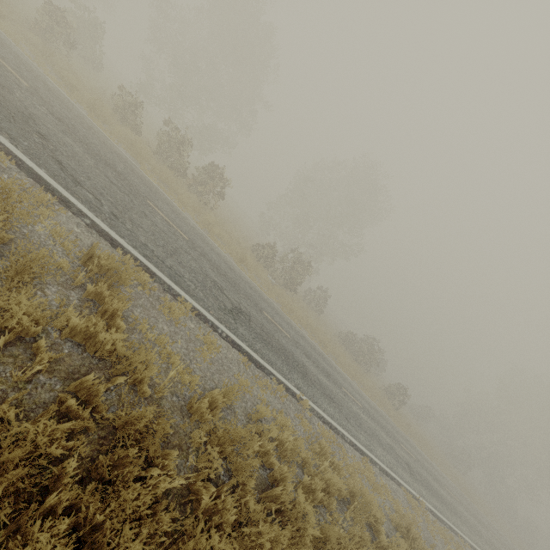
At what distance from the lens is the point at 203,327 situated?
650 cm

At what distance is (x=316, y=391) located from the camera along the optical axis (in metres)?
9.66

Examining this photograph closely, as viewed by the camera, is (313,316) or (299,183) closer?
(313,316)

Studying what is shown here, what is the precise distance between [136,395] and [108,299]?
1393mm

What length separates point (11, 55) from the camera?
838 cm

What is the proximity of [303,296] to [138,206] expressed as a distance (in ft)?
79.7

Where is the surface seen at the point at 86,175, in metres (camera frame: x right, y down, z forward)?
(-4.58, -2.41, 6.68)

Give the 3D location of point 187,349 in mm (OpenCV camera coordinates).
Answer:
(-1716, 1462, 5410)

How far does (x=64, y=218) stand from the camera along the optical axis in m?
5.11

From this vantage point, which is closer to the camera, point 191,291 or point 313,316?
point 191,291

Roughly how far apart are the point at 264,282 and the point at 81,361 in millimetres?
14787

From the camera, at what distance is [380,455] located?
10.6m

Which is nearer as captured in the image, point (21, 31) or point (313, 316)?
point (21, 31)

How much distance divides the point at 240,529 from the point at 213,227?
47.0 ft

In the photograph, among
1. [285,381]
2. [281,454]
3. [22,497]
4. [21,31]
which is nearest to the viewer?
[22,497]

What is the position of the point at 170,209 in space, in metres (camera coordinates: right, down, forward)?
(-4.13, -2.60, 10.88)

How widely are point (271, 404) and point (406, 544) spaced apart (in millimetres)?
4226

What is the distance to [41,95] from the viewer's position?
7961mm

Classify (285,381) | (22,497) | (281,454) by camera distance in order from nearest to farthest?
(22,497) < (281,454) < (285,381)

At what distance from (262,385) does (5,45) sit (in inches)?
515

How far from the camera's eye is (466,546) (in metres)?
11.8

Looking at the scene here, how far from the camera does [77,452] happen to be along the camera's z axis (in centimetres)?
254
